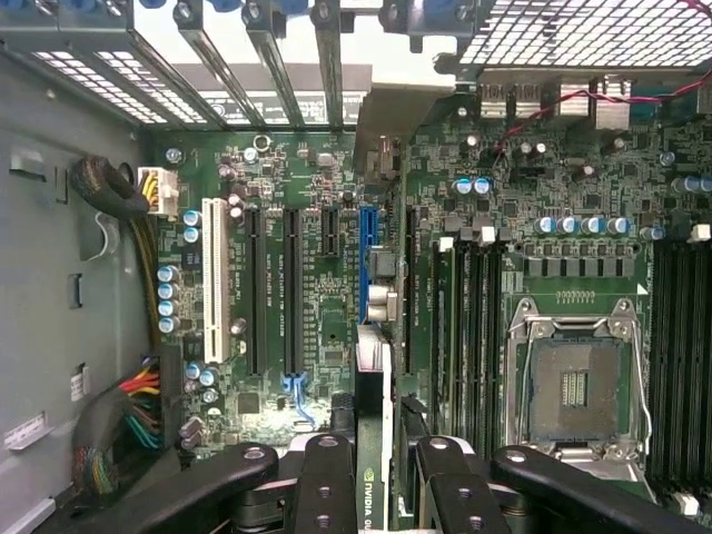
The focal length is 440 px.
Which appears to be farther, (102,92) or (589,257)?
(589,257)

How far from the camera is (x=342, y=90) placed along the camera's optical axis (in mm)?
183

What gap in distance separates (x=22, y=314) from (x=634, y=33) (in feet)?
0.820

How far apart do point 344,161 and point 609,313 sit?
170 millimetres

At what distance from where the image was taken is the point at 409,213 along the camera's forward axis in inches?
9.31

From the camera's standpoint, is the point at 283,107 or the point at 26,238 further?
the point at 283,107

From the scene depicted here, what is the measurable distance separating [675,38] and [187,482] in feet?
0.745

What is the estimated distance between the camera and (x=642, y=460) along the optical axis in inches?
9.66

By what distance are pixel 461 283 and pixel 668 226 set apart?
0.119 m

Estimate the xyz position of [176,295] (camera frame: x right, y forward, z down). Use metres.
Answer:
(-0.096, 0.236, 0.013)

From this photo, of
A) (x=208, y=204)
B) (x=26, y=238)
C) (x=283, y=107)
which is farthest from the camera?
(x=208, y=204)

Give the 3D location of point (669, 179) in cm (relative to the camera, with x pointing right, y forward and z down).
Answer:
(17.5, 24.1, -5.1)

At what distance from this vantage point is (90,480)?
174 mm

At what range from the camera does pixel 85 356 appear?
18.7 centimetres

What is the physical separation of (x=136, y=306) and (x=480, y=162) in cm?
19.9

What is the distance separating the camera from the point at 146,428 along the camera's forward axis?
0.212 m

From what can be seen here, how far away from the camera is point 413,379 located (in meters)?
0.243

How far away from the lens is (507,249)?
227 mm

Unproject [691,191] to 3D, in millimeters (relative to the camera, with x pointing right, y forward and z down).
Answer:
(186, 239, -44)

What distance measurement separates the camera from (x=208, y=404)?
0.242 metres

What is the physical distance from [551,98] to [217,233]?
0.182m

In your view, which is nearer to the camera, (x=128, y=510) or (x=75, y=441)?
(x=128, y=510)

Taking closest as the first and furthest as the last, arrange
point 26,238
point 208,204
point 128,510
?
1. point 128,510
2. point 26,238
3. point 208,204
